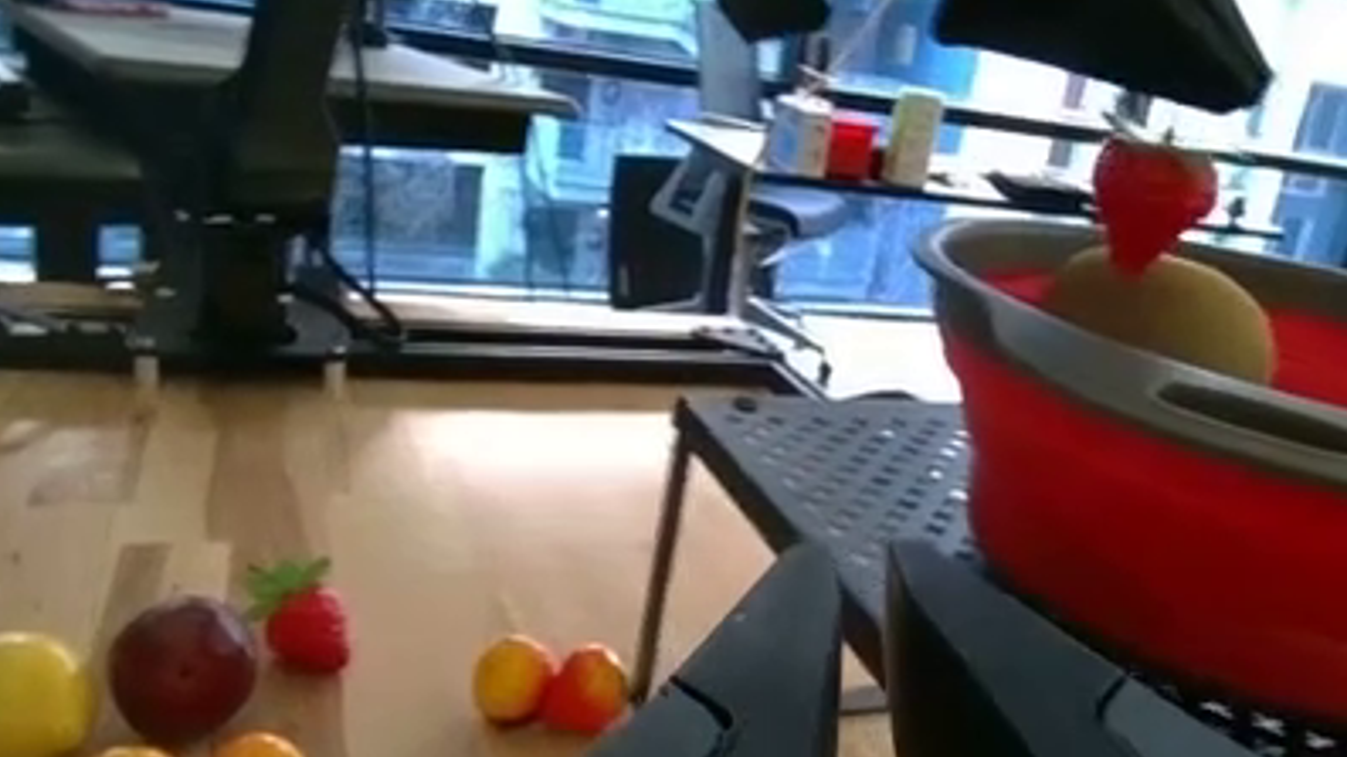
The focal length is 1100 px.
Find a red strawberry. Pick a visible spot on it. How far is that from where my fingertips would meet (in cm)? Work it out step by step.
Where the fingertips would meet: at (879, 578), depth ≈ 10.9 cm
Red strawberry: at (293, 599), depth ≈ 42.4 cm
Ahead = object depth - fingertip depth = 42.4 - 10.9 = 31.5 cm
Right of the fingertips ≈ -19.6 cm
Down from the fingertips ≈ 6.2 cm
Distance = √(ahead² + right² + down²) = √(31.5² + (-19.6)² + 6.2²) = 37.6 cm
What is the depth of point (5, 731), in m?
0.329
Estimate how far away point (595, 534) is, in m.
0.571
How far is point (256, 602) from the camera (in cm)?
42.8
